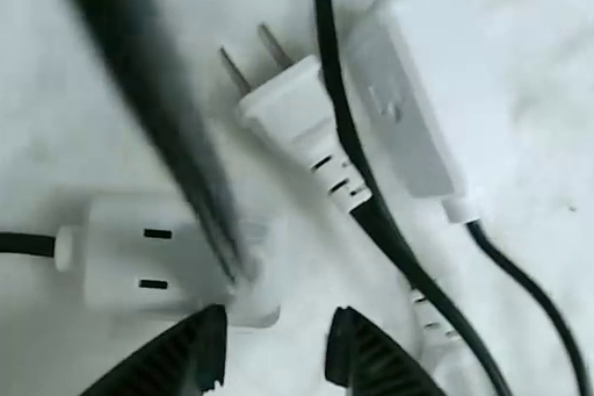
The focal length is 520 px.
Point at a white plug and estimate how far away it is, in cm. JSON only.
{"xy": [417, 55], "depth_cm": 11.3}
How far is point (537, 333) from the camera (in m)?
0.15
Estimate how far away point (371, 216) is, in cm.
13.4
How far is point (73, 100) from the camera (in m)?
0.14
